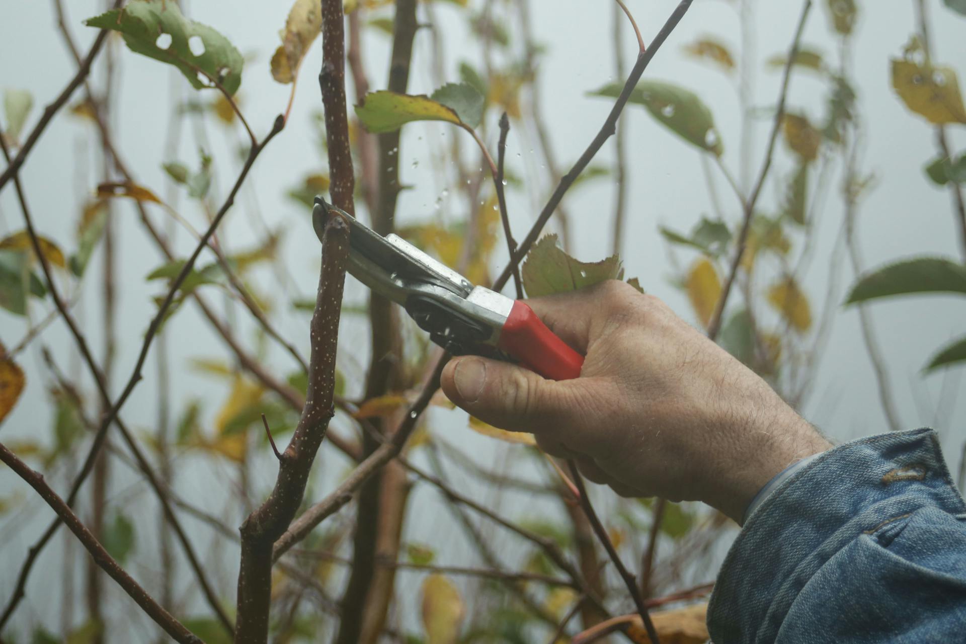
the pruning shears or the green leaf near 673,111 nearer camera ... the pruning shears
